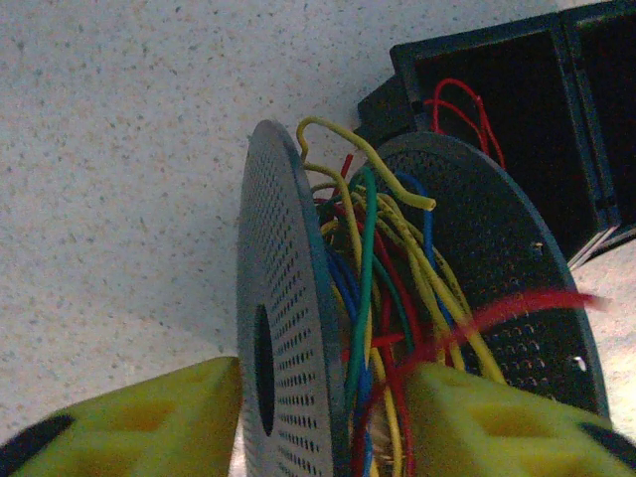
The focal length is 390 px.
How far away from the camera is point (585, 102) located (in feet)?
0.79

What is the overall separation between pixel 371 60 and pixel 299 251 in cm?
24.2

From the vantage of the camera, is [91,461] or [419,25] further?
[419,25]

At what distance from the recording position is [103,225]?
23.4 cm

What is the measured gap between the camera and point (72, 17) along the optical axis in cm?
22.8

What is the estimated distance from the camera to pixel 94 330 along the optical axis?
233 millimetres

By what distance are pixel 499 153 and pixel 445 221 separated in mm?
193

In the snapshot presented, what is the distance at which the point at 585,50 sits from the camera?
322 mm

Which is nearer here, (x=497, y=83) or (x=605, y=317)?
(x=497, y=83)

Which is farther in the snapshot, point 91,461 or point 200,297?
point 200,297

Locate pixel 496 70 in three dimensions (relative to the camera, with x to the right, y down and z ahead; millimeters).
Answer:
(122, -115, 263)

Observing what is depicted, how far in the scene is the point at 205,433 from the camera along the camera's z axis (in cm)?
7.0

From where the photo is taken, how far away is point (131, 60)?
0.24 metres

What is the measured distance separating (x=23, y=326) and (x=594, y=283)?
445 millimetres

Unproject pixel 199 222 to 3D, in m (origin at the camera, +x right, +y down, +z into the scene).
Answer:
(-0.077, -0.010, 0.251)

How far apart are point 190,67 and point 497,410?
10.03 inches

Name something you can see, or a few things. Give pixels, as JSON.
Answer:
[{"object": "red cable", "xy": [517, 307]}]

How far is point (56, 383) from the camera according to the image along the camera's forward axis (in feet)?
0.75
